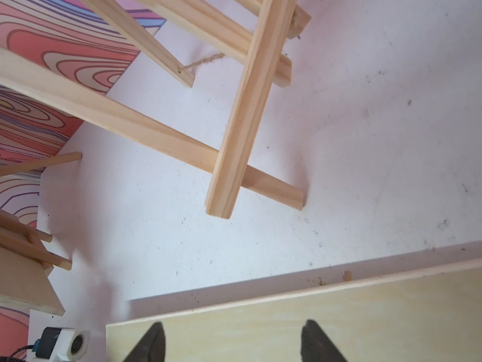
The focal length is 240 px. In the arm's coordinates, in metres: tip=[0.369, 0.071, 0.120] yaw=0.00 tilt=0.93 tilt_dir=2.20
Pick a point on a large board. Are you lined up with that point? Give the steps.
Large board: pixel (478, 340)
Going straight down, the gripper lands at: (328, 301)
Gap right in the image ≈ 0.077 m
Gap up in the image ≈ -0.010 m
Image right, in the arm's axes = (cos(yaw), sin(yaw)) = (cos(0.00), sin(0.00)) = (1.000, 0.000)
Image up, in the arm's axes = (-sin(yaw), cos(yaw)) = (0.000, 1.000)
Move = gap right · image right + gap up · image up = 0.077 · (1.000, 0.000) + (-0.010) · (0.000, 1.000) = (0.077, -0.010) m
New position = tip + move = (0.369, 0.071) + (0.077, -0.010) = (0.446, 0.061) m
Length of the move = √(0.077² + (-0.010)²) = 0.078 m
Lined up (within 0.02 m)? 0.078 ≥ 0.02, so no
